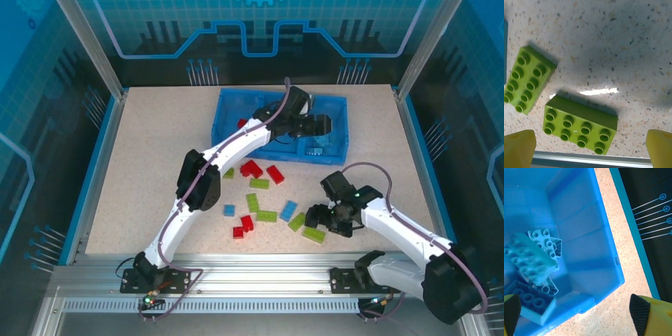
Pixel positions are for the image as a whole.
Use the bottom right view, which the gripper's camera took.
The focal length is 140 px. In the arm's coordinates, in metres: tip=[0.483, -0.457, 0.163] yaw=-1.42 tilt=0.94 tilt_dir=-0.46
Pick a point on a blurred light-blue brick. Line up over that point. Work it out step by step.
Blurred light-blue brick: at (529, 260)
Spot straight below the gripper: (528, 294)
Gap right in the picture ≈ -0.005 m
Gap up in the picture ≈ 0.040 m
Picture right, in the arm's axes = (cos(yaw), sin(yaw)) = (cos(-1.42), sin(-1.42)) = (0.150, -0.989)
Picture up, in the arm's axes = (-sin(yaw), cos(yaw)) = (0.989, 0.150)
Move = gap right × picture right + gap up × picture up = -0.005 × (0.150, -0.989) + 0.040 × (0.989, 0.150) = (0.039, 0.011) m
New position = tip + move = (0.483, -0.457) + (0.039, 0.011) = (0.522, -0.446) m
Distance to move = √(0.039² + 0.011²) = 0.041 m
Already lined up (within 0.02 m)? 0.041 ≥ 0.02, so no
